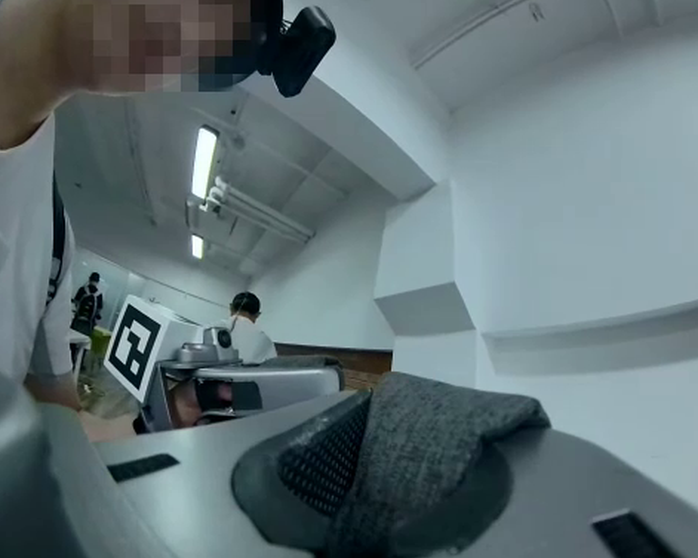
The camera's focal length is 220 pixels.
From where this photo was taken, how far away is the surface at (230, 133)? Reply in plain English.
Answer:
Relative to the camera, the surface at (230, 133) sits at a depth of 2.04 m.
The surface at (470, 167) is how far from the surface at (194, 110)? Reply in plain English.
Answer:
The distance of the surface at (194, 110) from the surface at (470, 167) is about 2.74 m.
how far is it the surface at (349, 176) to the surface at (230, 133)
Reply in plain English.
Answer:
Taking depth into account, the surface at (349, 176) and the surface at (230, 133) are 1.38 m apart.
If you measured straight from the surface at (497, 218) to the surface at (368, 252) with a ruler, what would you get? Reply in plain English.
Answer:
As the crow flies, the surface at (497, 218) to the surface at (368, 252) is 0.97 m.
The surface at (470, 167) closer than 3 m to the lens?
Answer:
Yes
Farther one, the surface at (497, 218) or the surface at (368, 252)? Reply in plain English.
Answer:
Comparing how far the surface at (497, 218) and the surface at (368, 252) are from the camera, the farther is the surface at (368, 252).
